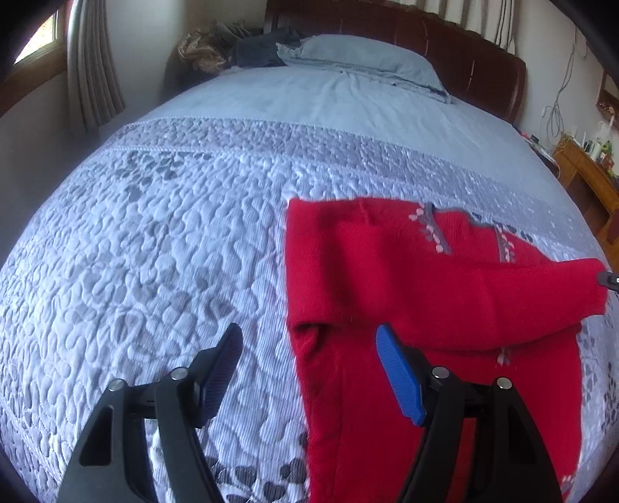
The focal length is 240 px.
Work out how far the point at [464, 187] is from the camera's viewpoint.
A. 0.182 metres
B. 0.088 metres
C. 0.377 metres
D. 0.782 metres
C.
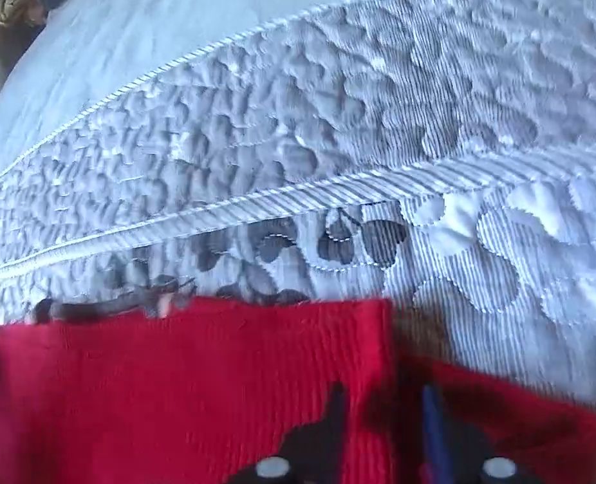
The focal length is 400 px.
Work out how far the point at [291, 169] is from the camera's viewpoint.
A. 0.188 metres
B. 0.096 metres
A.
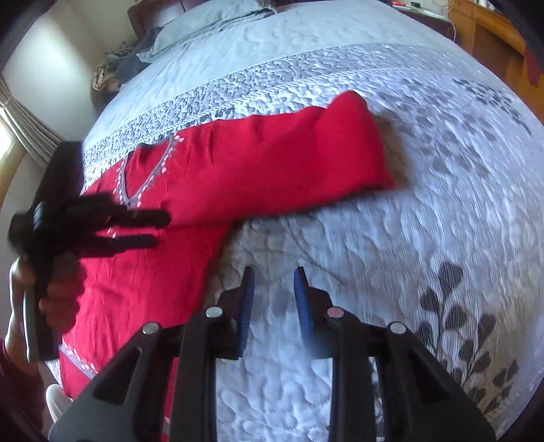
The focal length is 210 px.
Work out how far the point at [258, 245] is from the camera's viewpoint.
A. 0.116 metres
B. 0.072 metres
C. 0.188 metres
C.
